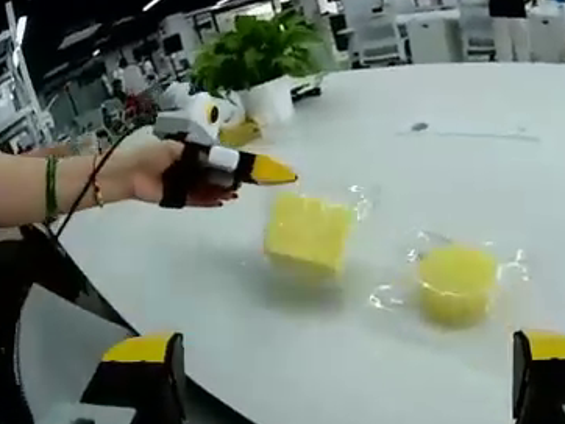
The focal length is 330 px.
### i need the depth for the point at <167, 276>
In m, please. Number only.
0.496

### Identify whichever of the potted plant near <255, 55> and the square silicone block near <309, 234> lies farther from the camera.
potted plant

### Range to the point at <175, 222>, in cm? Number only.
64.0

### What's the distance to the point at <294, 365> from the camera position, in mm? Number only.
300

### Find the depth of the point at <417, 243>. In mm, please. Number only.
371

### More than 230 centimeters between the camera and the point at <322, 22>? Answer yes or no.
Yes.

